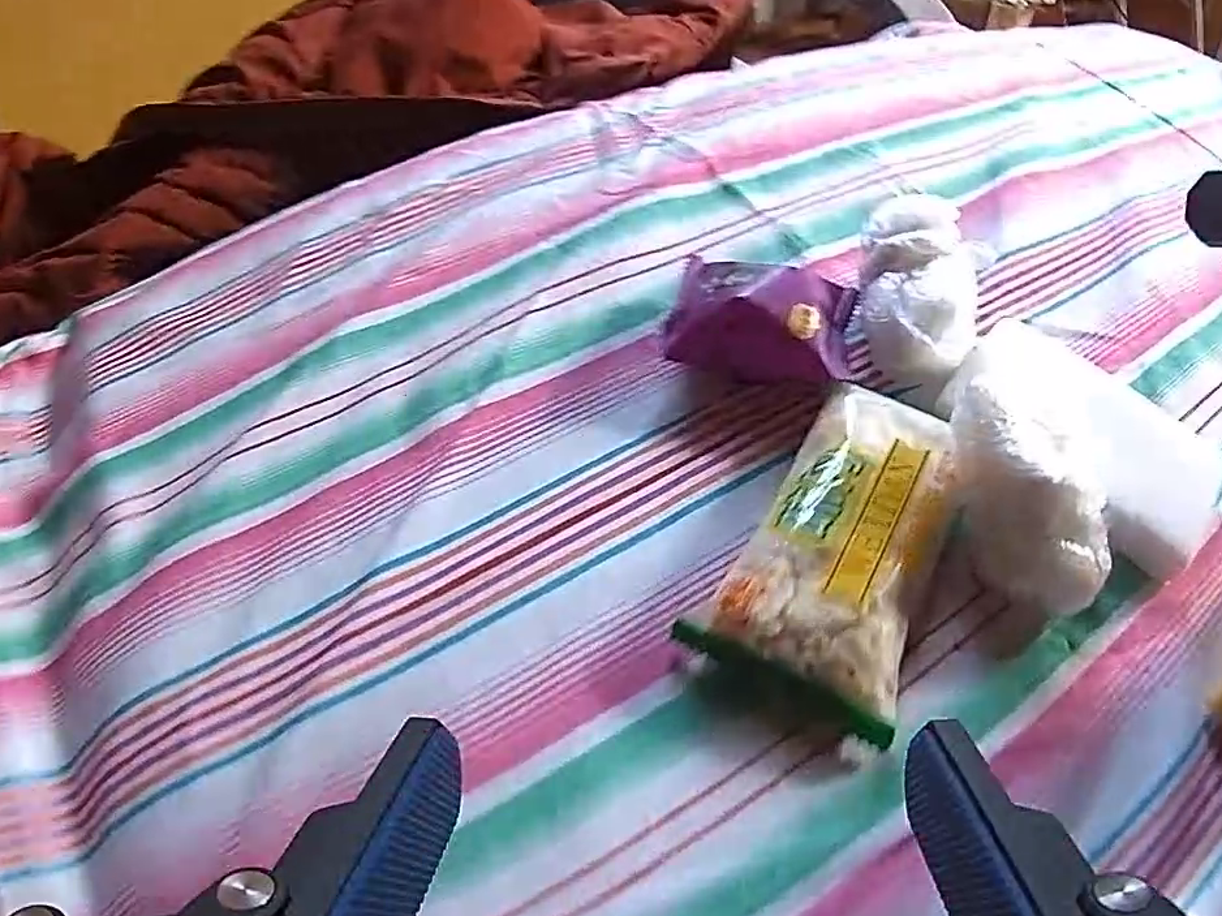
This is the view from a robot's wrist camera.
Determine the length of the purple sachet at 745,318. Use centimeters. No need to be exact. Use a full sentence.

Tip to tip, the purple sachet at 745,318 measures about 6 centimeters.

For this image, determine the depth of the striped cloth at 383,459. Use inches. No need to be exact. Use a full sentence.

From where the picture was taken, the striped cloth at 383,459 is about 10 inches away.

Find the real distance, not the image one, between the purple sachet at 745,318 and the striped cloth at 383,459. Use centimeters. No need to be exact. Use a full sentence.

As the crow flies, the purple sachet at 745,318 to the striped cloth at 383,459 is 12 centimeters.

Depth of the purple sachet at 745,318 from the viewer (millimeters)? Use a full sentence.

The purple sachet at 745,318 sits 250 millimeters from the camera.

